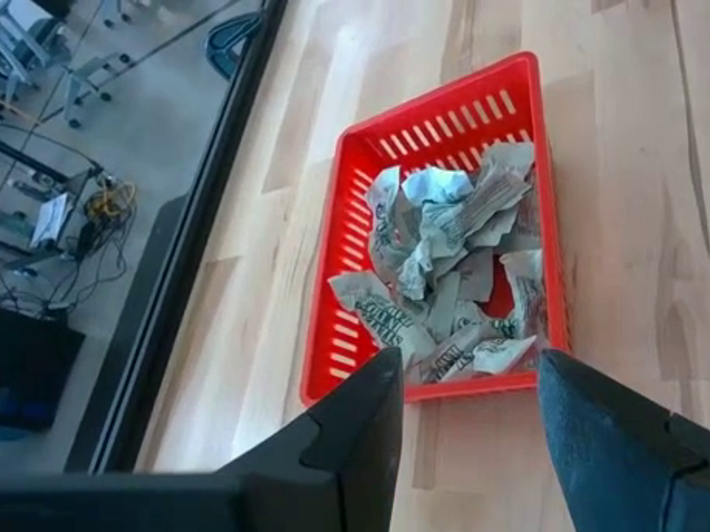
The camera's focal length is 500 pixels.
Input: From the wrist camera, does the basket at (337, 232) show up left or right of the gripper?
Output: left
Input: Approach-axis distance from fingertips to the basket at (337, 232), please.
Output: 145 mm
